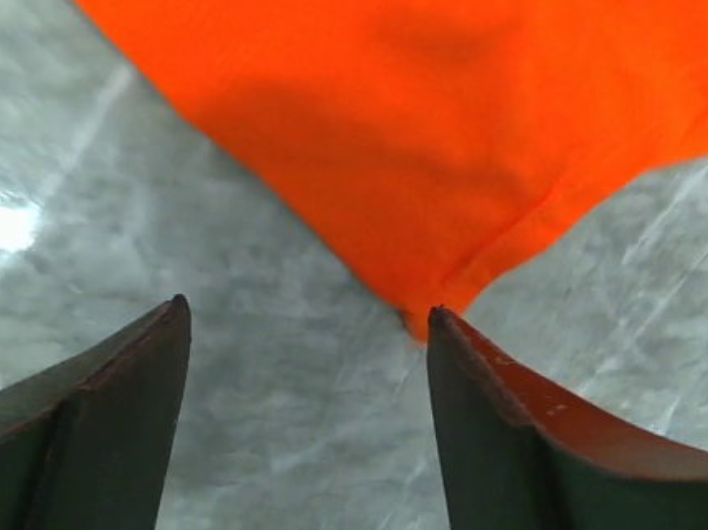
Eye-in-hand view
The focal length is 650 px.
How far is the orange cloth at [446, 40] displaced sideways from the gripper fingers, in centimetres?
Right 3.7 centimetres
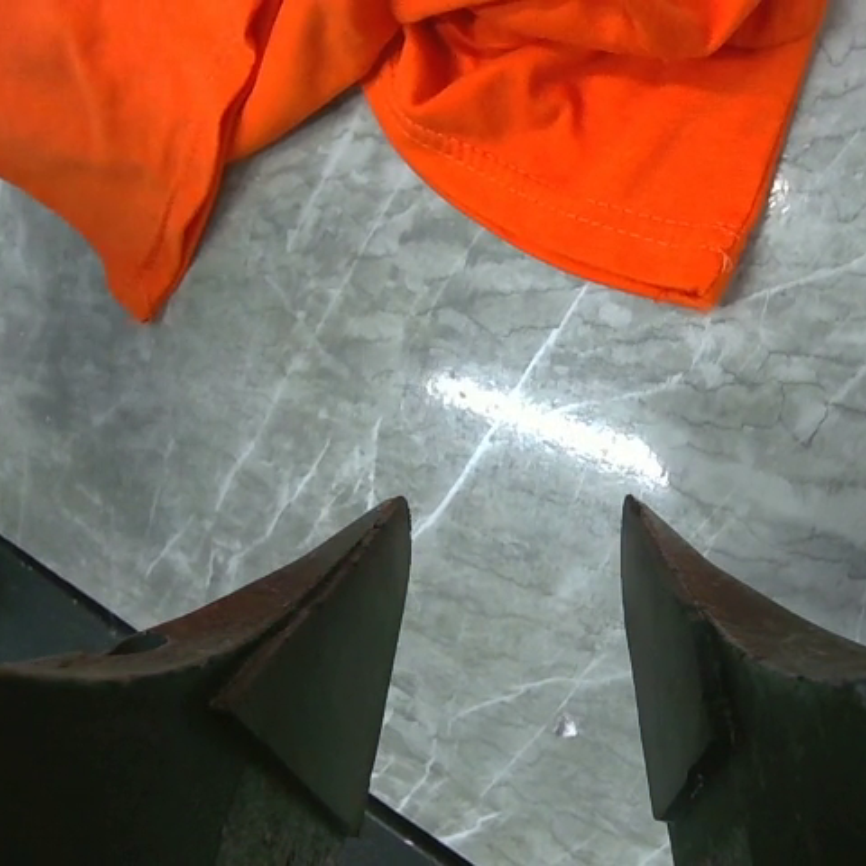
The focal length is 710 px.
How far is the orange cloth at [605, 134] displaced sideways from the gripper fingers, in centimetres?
Right 2.3 centimetres
